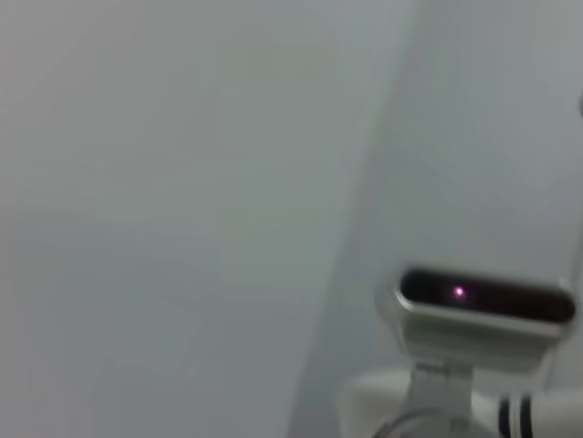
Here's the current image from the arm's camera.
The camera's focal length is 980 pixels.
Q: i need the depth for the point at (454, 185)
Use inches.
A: 57.2 in.
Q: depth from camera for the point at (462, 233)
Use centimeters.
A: 143.9 cm.
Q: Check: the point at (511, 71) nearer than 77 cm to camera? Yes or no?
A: No.
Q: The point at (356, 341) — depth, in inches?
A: 53.3 in.
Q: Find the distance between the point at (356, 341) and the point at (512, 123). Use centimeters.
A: 41.1 cm.
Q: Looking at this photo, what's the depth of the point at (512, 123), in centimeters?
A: 148.9 cm.
